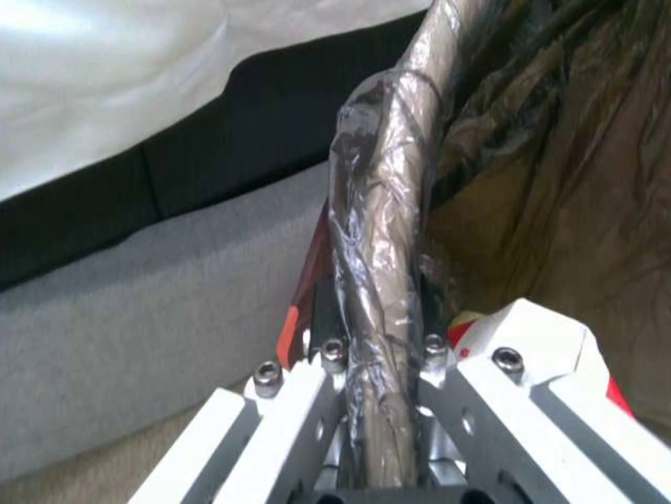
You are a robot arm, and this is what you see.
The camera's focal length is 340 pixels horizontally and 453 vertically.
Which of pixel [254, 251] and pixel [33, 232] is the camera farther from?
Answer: pixel [254, 251]
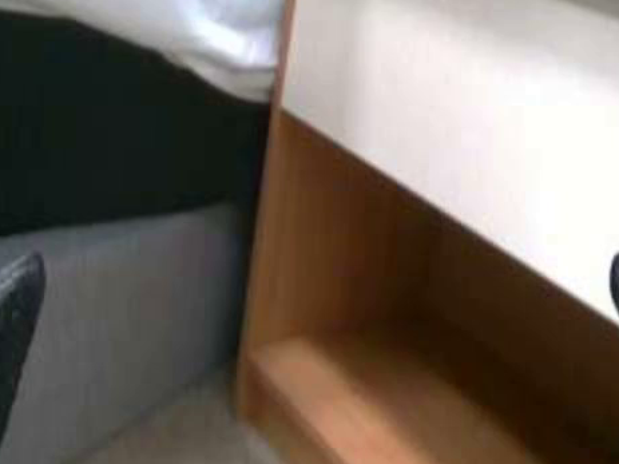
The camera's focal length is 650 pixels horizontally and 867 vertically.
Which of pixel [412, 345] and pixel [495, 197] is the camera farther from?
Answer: pixel [412, 345]
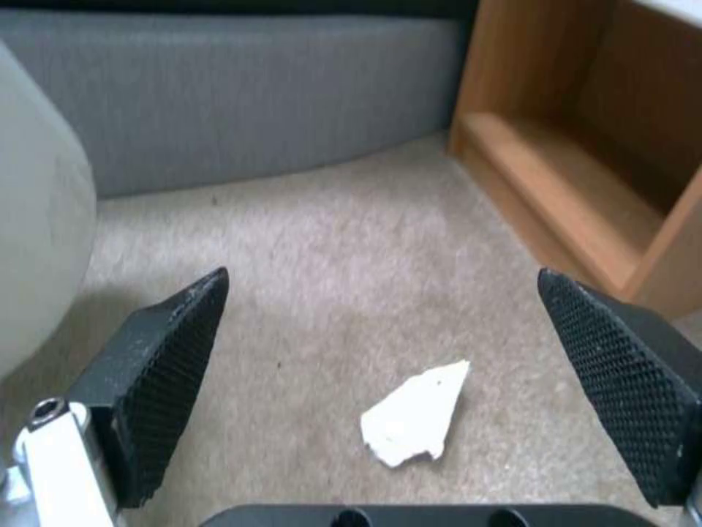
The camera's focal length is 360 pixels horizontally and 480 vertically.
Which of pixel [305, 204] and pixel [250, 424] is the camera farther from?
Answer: pixel [305, 204]
